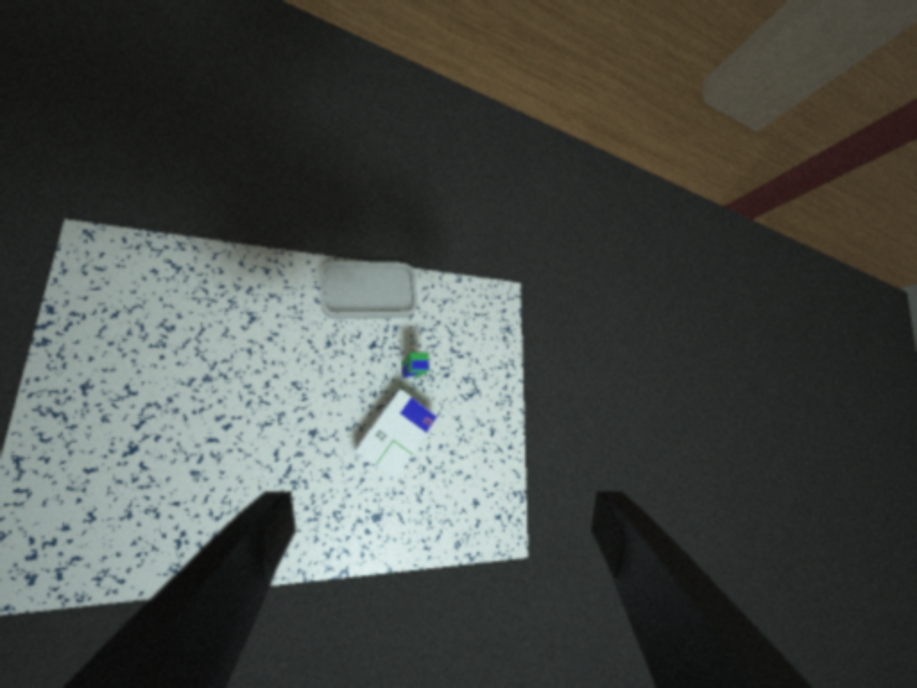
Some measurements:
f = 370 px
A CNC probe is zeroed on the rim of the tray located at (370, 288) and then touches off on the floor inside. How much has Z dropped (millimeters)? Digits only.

8

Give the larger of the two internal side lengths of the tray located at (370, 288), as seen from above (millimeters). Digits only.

93

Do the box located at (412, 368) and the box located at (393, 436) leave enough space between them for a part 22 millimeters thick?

No

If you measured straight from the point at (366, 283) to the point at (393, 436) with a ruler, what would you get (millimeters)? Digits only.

166

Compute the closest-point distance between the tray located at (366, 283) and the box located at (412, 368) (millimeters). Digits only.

48

